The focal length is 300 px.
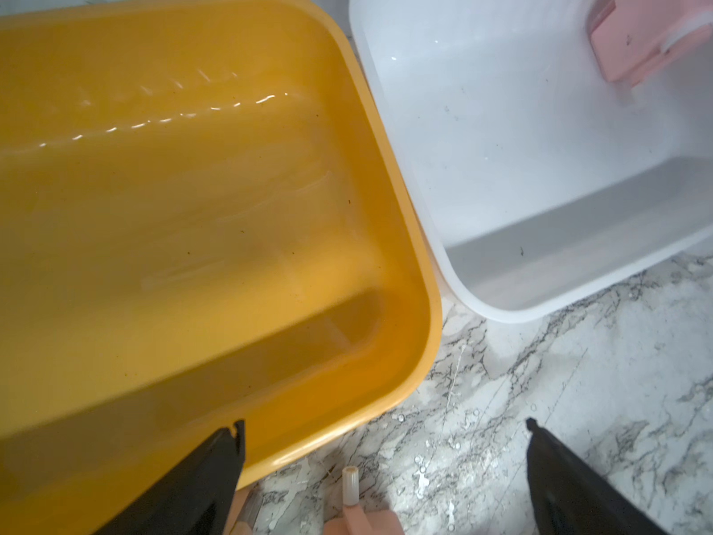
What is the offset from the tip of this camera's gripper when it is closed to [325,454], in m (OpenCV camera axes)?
(-0.029, 0.078, 0.127)

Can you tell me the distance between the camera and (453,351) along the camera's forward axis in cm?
24.2

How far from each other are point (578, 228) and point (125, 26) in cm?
36.1

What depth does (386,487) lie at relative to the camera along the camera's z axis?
223mm

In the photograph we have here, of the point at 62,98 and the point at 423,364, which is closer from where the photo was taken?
the point at 423,364

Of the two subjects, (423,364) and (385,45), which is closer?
(423,364)

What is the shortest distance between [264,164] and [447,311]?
18.4 cm

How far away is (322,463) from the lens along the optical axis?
0.221m

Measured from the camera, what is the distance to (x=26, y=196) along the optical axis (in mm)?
215

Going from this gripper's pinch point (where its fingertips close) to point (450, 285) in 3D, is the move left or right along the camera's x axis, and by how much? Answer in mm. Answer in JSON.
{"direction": "right", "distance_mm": 50}

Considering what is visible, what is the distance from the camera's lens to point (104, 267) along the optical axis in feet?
0.710

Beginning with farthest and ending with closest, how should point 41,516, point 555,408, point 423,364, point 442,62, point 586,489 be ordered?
point 442,62 > point 555,408 > point 41,516 > point 423,364 > point 586,489

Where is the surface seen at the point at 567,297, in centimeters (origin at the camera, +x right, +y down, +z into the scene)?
(13.7, 1.8, 18.3)

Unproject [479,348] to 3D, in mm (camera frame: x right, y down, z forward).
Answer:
(105, 64, 245)

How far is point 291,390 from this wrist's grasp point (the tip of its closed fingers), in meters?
0.138

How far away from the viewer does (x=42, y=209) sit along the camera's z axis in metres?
0.216

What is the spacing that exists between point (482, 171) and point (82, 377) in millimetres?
332

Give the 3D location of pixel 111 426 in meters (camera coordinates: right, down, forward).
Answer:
(-0.160, 0.098, 0.206)

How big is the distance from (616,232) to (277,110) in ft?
1.056

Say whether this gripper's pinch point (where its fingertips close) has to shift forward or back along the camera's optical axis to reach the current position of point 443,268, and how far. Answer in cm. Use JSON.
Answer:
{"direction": "forward", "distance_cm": 7.9}

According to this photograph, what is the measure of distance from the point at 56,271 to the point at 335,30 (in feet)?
0.762

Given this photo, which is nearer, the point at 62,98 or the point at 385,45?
the point at 62,98

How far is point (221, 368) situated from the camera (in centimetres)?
21.8

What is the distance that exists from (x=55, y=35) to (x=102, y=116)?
0.048 m

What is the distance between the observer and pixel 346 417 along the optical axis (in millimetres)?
159

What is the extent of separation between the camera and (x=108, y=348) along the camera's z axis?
0.211 m

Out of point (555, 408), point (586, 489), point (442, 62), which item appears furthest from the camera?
point (442, 62)
